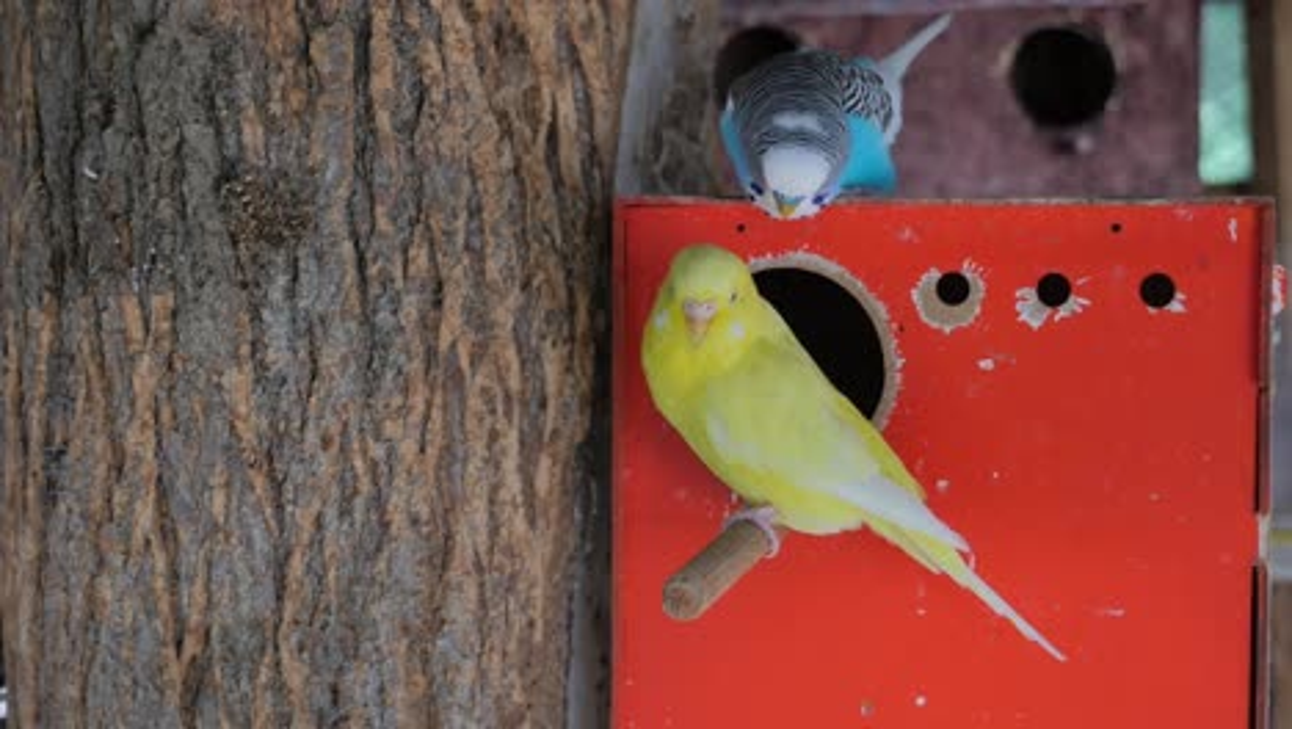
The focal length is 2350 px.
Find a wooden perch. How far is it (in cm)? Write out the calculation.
Location: (713, 570)
Endpoints: (666, 614), (782, 531)
Apparent size = sqrt((782 - 666)**2 + (614 - 531)**2) = 143 px
Physical size ~ 4.4 cm
Depth = focal length * physical size / apparent size = 2350 * 4.4 / 143 = 72.3 cm
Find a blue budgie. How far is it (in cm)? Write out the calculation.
Location: (818, 125)
Endpoints: (738, 175), (951, 17)
Apparent size = sqrt((951 - 738)**2 + (175 - 17)**2) = 265 px
Physical size ~ 9.4 cm
Depth = focal length * physical size / apparent size = 2350 * 9.4 / 265 = 83.4 cm
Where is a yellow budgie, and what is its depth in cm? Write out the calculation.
Location: (785, 423)
Endpoints: (658, 296), (1061, 655)
Apparent size = sqrt((1061 - 658)**2 + (655 - 296)**2) = 540 px
Physical size ~ 17.3 cm
Depth = focal length * physical size / apparent size = 2350 * 17.3 / 540 = 75.3 cm
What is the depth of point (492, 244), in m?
0.785
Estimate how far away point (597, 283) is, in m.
0.815
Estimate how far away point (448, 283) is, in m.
0.778
